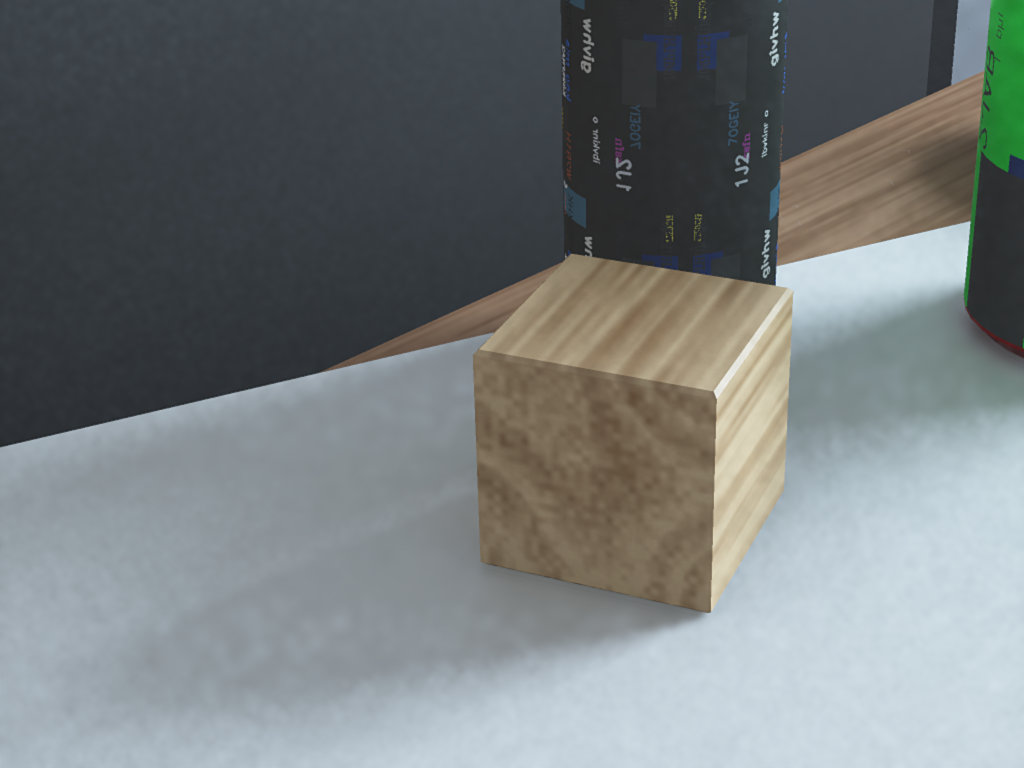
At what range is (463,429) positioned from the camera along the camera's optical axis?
45.2 centimetres

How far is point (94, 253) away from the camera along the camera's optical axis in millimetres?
834

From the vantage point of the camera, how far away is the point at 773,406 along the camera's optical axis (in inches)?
15.82

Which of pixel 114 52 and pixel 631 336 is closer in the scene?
pixel 631 336

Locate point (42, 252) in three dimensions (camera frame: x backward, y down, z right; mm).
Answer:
(-815, -54, -194)

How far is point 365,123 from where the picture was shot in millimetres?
922

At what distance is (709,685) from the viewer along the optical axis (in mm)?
365

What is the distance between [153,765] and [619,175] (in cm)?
17.6

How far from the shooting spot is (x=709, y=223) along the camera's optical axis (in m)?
0.45

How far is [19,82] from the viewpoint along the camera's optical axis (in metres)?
0.78

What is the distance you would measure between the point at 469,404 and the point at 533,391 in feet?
0.28

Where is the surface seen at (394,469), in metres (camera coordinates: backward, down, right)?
(-0.436, 0.019, -0.026)

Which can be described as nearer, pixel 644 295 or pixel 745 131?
pixel 644 295

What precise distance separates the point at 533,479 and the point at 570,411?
19mm

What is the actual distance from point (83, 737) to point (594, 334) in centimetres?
12.2

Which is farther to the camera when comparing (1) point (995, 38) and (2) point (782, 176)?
(2) point (782, 176)

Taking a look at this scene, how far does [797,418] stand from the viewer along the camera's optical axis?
1.484 feet
